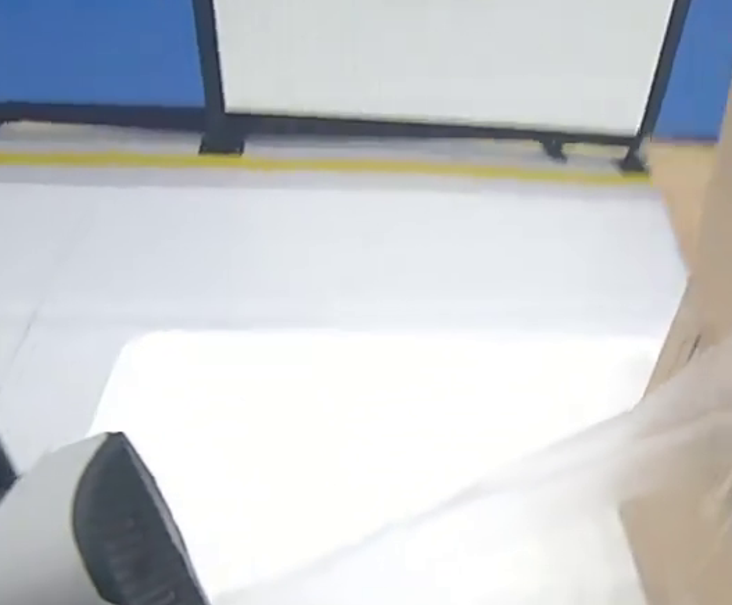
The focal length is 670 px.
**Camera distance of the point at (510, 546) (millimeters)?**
It's 380 millimeters away.

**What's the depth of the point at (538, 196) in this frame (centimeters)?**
Roughly 232.3 centimeters from the viewpoint.

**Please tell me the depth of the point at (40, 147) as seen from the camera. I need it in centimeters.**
The point at (40, 147) sits about 240.1 centimeters away.

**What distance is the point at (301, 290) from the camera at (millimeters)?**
Looks like 1794 millimeters.

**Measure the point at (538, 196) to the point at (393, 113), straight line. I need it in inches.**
That's roughly 22.8 inches.

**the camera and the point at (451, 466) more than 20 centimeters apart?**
Yes

